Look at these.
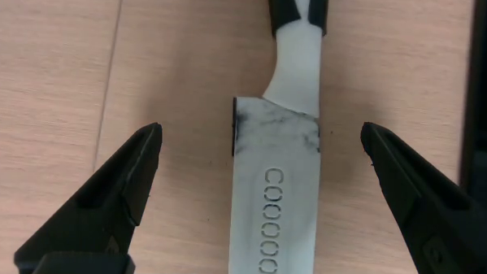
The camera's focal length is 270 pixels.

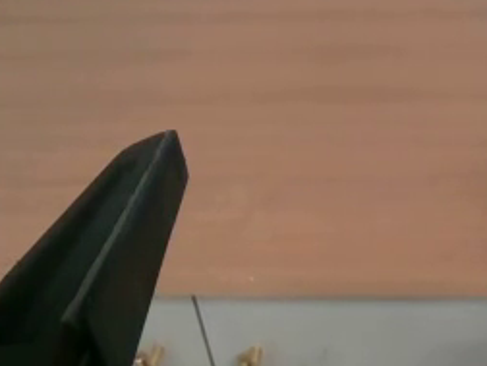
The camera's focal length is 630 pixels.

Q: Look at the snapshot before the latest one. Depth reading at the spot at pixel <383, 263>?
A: 140 millimetres
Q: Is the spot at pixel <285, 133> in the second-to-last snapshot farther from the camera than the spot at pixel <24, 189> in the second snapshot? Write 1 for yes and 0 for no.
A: 0
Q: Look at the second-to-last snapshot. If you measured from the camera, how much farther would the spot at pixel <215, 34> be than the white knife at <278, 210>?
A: 23 millimetres
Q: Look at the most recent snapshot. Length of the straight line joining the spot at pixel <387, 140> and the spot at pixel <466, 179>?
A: 81 millimetres
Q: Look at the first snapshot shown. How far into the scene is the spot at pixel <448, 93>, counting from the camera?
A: 136 millimetres
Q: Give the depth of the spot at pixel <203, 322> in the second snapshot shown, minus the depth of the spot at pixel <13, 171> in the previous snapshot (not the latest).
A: 305 millimetres
